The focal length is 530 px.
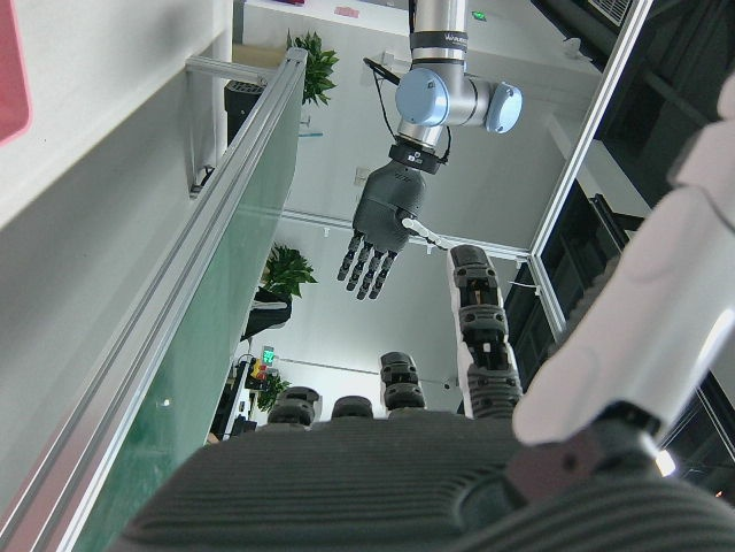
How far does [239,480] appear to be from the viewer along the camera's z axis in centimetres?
8.3

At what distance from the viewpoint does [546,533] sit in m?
0.065

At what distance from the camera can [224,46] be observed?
51.87 inches

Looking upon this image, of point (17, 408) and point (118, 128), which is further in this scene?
point (118, 128)

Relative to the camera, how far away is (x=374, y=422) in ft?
0.324

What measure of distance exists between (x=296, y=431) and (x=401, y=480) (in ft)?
0.071

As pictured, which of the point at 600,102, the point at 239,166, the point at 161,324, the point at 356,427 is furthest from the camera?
the point at 600,102

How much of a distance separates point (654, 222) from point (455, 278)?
134mm

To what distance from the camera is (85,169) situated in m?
0.738

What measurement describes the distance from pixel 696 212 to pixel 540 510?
0.044m

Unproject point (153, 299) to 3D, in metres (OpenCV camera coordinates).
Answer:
(-0.221, 0.020, 0.547)

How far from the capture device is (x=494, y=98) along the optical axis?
79.0 cm

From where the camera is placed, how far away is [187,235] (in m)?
0.652

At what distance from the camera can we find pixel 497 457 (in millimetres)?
88

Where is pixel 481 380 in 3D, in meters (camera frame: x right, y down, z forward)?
(0.039, 0.034, 0.184)

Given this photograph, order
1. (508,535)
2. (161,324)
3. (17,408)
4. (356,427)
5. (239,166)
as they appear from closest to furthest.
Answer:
(508,535) → (356,427) → (161,324) → (17,408) → (239,166)

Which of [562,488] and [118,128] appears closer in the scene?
[562,488]

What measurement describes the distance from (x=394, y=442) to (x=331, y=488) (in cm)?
1.5

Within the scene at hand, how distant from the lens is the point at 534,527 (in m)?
0.066

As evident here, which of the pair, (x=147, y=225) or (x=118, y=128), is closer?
(x=118, y=128)

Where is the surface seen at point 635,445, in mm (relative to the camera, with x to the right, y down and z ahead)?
(34, 21, 69)

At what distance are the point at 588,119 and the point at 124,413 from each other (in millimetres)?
1326
